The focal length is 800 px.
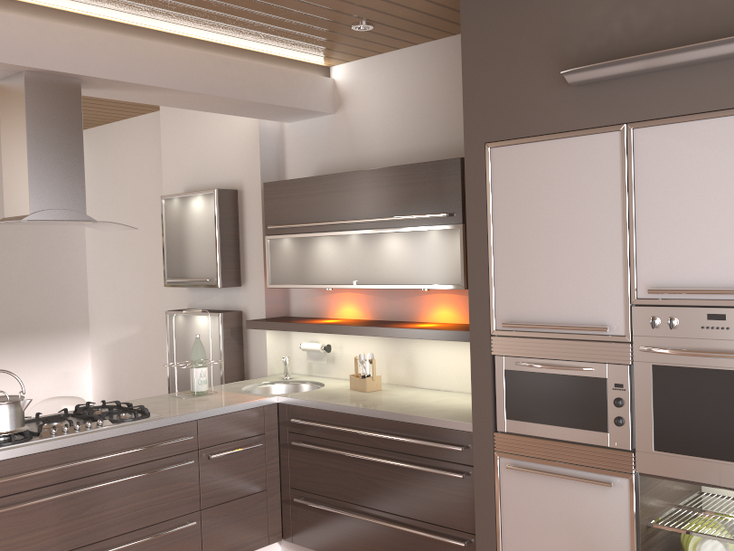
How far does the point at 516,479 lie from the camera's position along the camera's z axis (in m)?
3.14

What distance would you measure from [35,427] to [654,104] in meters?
2.86

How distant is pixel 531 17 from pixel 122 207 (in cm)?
410

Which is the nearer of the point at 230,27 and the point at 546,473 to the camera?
the point at 546,473

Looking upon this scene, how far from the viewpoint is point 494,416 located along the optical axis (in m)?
3.21

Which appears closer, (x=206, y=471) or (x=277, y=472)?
(x=206, y=471)

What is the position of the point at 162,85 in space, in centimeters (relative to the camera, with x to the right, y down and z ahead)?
(-95, -89, 378)

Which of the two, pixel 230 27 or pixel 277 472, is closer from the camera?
pixel 230 27

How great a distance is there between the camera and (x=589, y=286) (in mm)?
2884

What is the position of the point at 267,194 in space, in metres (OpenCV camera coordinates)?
(-0.56, -0.45, 4.55)

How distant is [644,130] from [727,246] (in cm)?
49

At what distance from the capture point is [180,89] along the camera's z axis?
12.6 ft

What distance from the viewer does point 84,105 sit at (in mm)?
5563

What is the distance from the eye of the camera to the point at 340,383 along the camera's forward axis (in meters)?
4.52

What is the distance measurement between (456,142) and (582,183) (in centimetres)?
121

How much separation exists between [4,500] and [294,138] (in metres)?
2.57

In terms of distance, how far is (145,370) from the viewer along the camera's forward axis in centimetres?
610

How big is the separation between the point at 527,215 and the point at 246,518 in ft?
6.95

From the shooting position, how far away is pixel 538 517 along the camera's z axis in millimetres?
3076

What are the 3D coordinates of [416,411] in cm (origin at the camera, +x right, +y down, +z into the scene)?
(22, 61, 363)

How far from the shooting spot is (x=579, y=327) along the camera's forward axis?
2.88 metres

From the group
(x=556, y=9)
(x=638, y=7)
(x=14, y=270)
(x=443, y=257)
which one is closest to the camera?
(x=638, y=7)

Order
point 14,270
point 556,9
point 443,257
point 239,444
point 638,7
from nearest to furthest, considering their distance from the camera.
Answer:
point 638,7 → point 556,9 → point 443,257 → point 239,444 → point 14,270
